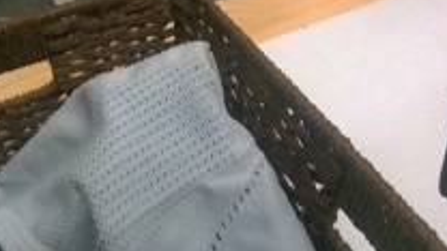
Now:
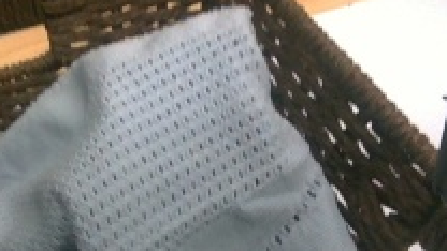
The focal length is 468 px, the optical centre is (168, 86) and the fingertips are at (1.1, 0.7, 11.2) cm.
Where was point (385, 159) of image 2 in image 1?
[313, 147]
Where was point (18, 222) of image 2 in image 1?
[43, 210]
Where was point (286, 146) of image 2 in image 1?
[237, 140]
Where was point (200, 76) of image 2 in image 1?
[173, 93]
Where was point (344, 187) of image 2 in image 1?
[290, 172]
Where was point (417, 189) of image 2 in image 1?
[333, 166]
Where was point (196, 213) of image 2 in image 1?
[175, 190]
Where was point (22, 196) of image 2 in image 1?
[45, 191]
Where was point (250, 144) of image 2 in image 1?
[210, 139]
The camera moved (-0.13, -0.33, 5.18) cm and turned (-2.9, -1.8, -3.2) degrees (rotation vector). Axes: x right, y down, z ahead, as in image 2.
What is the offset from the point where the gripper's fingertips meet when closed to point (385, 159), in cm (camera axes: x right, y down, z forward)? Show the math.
Match in image 1: (313, 147)
Lens distortion: small
Corrected for the turn = (313, 147) rotated by (2.9, 1.8, 3.2) degrees = (325, 132)
Disparity in x = 325 - 385 = -60 px
Pixels from centre = 325 - 168 = 157 px
Depth = (focal length * move right - pixels from centre * move ahead) / disparity = (468 * (-0.13) - 157 * 5.18) / (-60) = (-60.84 - 813.26) / (-60) = -874.1 / (-60) = 14.6 cm
Right of the camera = (x - centre x) * depth / focal length = (385 - 168) * 14.6 / 468 = 6.8 cm
Down from the camera = (y - centre y) * depth / focal length = (159 - 86) * 14.6 / 468 = 2.3 cm
Offset = (right, down, depth) - fingertips = (6.8, 2.3, 14.6) - (1.1, 0.7, 11.2) = (5.7, 1.6, 3.4) cm
Would closing now pinch that exact spot? no
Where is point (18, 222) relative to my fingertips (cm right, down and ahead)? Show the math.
Match in image 1: (43, 210)
Lens distortion: small
Corrected for the turn = (43, 210) rotated by (2.9, 1.8, 3.2) degrees = (54, 178)
Disparity in y = 178 - 222 = -44 px
Pixels from centre = 178 - 86 = 92 px
Depth = (focal length * move down - pixels from centre * move ahead) / disparity = (468 * (-0.33) - 92 * 5.18) / (-44) = (-154.44 - 476.56) / (-44) = -631 / (-44) = 14.3 cm
Right of the camera = (x - centre x) * depth / focal length = (18 - 168) * 14.3 / 468 = -4.6 cm
Down from the camera = (y - centre y) * depth / focal length = (222 - 86) * 14.3 / 468 = 4.2 cm
Offset = (right, down, depth) - fingertips = (-4.6, 4.2, 14.3) - (1.1, 0.7, 11.2) = (-5.7, 3.5, 3.1) cm
Would closing now pinch that exact spot? no
